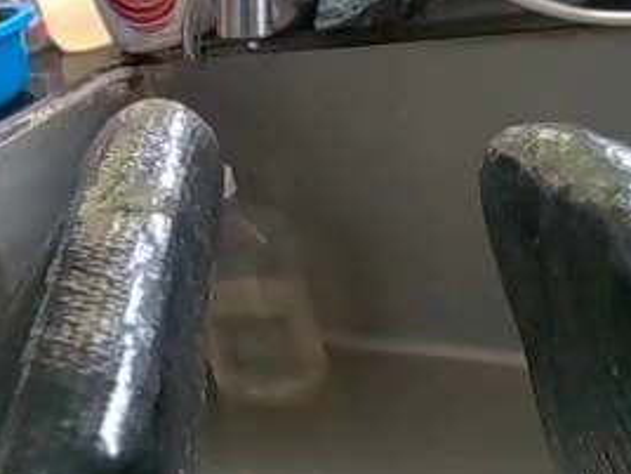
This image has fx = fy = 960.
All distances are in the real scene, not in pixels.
Distance of pixel <271, 328> relative to pixel <161, 211>? Reply in plain English.
Answer:
It comes to 21.9 in.
Depth of pixel <271, 328> minus depth of pixel <161, 211>? Reply in plain English.
Answer:
That's about 21.7 in.
I'm wondering how far pixel <5, 347> is from pixel <351, 1>. Reply in plain English.
Answer:
About 20.5 in apart.
What's the front-to-back distance from pixel <5, 347> to pixel <351, 1>, relative to the camera? Reply in plain English.
Answer:
Pixel <351, 1> is farther by 19.6 in.
What is the distance between pixel <587, 199> and pixel <330, 265>, measured point to point? Reply in plain English.
Answer:
About 22.5 in.
Give the depth of pixel <330, 265> relative to the camera. Reply in plain English.
Answer:
25.5 in, roughly.
